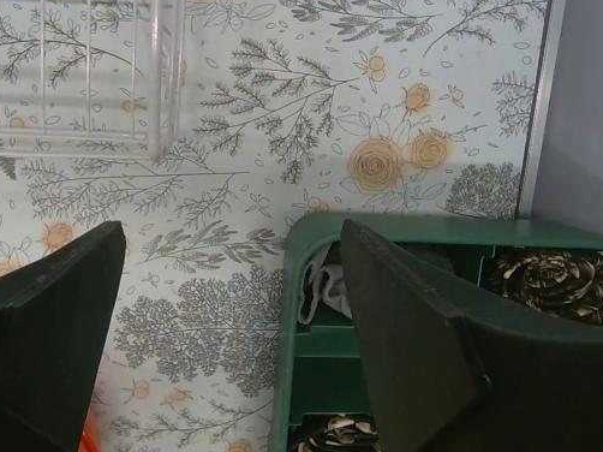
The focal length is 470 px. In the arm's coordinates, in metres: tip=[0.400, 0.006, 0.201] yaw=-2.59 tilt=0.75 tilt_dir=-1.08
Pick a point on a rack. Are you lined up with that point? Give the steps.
Rack: at (6, 7)
Where the gripper would land if it went straight down: (222, 163)
Error right in the picture ≈ -0.143 m
Error up in the picture ≈ 0.106 m
Picture right, in the arm's axes = (cos(yaw), sin(yaw)) = (cos(-2.59), sin(-2.59)) = (-0.852, -0.524)
Picture up, in the arm's axes = (-sin(yaw), cos(yaw)) = (0.524, -0.852)
Move = error right * picture right + error up * picture up = -0.143 * (-0.852, -0.524) + 0.106 * (0.524, -0.852) = (0.177, -0.015) m
Target = tip + move = (0.400, 0.006) + (0.177, -0.015) = (0.577, -0.009) m
Length of the move = sqrt(0.177^2 + (-0.015)^2) = 0.178 m
Lined up (within 0.02 m)? 0.178 >= 0.02, so no
